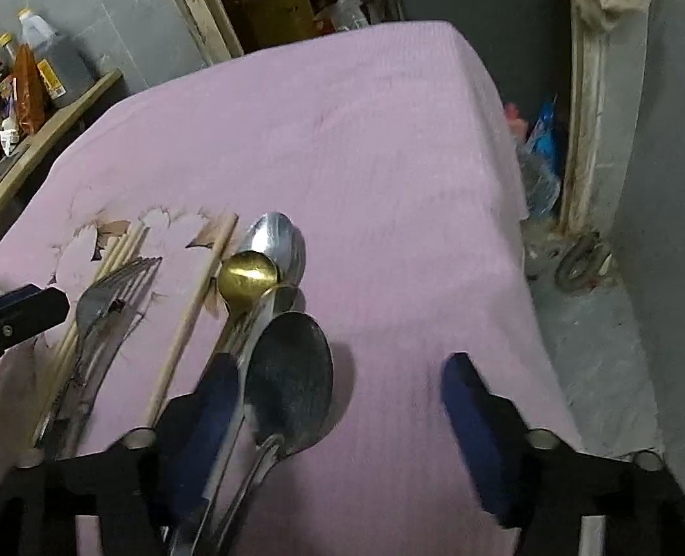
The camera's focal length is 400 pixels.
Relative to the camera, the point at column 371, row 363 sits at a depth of 5.4 inches.
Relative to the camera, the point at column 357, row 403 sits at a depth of 5.1 inches.
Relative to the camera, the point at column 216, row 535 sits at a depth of 4.1 inches.
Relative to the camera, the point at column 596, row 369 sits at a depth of 28.9 inches.
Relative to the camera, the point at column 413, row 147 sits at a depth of 8.2 inches.
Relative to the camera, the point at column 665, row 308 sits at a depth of 24.1 inches.
